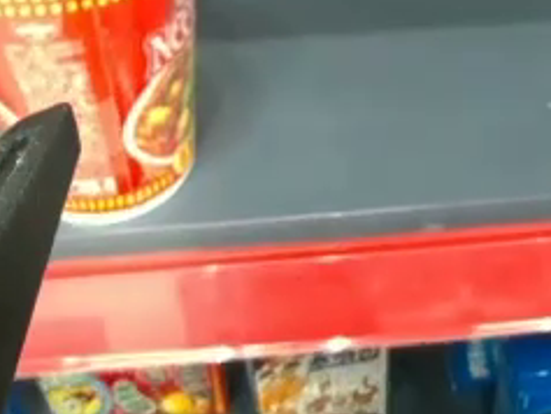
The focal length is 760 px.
Prompt: Which sits further from the lens, point [131, 338] or the cup noodles near [59, 5]? Format: JSON
Response: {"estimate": "point [131, 338]"}

Prompt: Which sits further from the lens, point [240, 252] or point [328, 52]? Format: JSON
Response: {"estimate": "point [328, 52]"}

Prompt: Which sits further from the lens, point [1, 219] or point [342, 54]? Format: JSON
Response: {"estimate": "point [342, 54]"}

Prompt: Which sits further from the lens, point [205, 294] or point [261, 15]? Format: JSON
Response: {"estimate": "point [261, 15]"}

Prompt: Now find how far the cup noodles near [59, 5] is from point [205, 294]. I need it in cm. No need to be exact. Format: JSON
Response: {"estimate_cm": 11}

